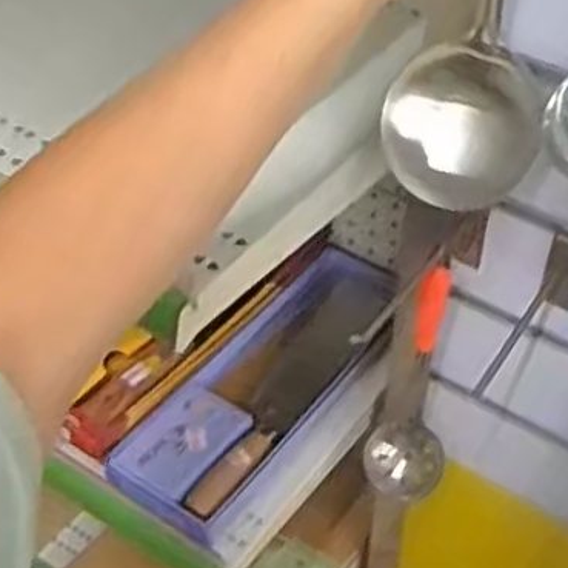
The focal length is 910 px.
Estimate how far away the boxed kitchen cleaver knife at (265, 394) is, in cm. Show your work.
Edges: (359, 257), (149, 511)
Physical size across the view ≈ 31.0 cm
Size in pixels = √((359 − 149)² + (511 − 257)²) = 330 px
Distance = focal length × physical size ÷ size in pixels = 910 × 31.0 ÷ 330 = 85.5 cm
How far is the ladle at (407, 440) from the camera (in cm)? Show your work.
Edges: (425, 274), (416, 501)
Physical size across the view ≈ 17.8 cm
Size in pixels = √((425 − 416)² + (501 − 274)²) = 227 px
Distance = focal length × physical size ÷ size in pixels = 910 × 17.8 ÷ 227 = 71.4 cm
